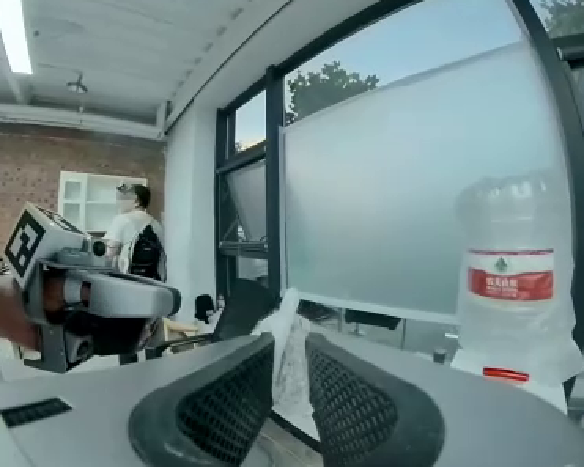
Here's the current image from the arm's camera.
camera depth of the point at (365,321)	1418 mm
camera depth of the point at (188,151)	2347 mm
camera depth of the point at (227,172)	2301 mm
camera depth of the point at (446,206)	972 mm
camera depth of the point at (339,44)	1352 mm
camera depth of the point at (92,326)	213 mm
